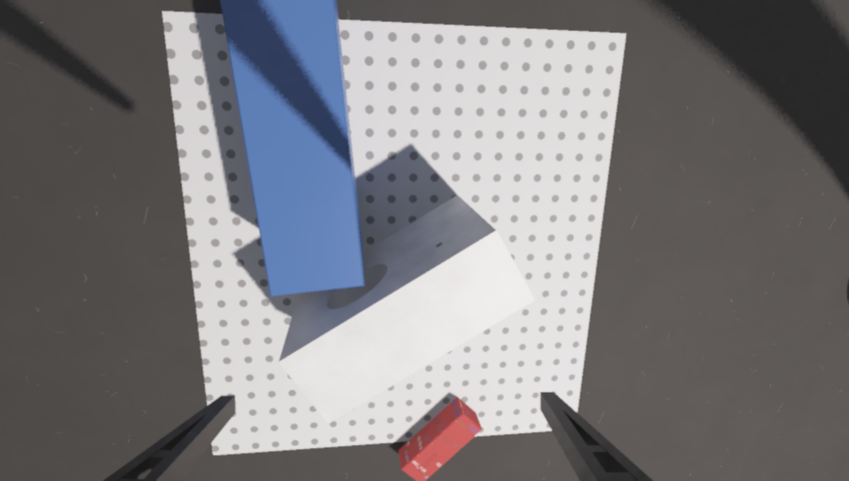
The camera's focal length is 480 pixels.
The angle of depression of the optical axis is 72 deg.
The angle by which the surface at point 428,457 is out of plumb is 90 deg.
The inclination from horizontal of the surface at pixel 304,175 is 0 deg.
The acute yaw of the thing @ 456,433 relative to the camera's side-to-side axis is 44 deg.
